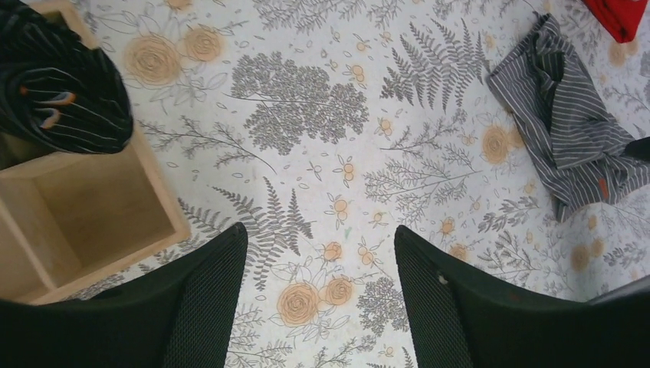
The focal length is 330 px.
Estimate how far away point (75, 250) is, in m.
0.24
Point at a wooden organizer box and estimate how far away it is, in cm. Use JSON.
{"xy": [91, 215], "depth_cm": 24.1}
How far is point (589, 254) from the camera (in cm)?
46.2
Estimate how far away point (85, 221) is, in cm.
23.9
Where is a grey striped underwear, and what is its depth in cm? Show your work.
Location: (576, 139)
Edges: (524, 142), (598, 96)
Span in pixels = sqrt((598 - 524)^2 + (142 - 96)^2) = 87 px
Physical span: about 10.1 cm
Depth = focal length * physical span / span in pixels = 330 * 10.1 / 87 = 38.3 cm
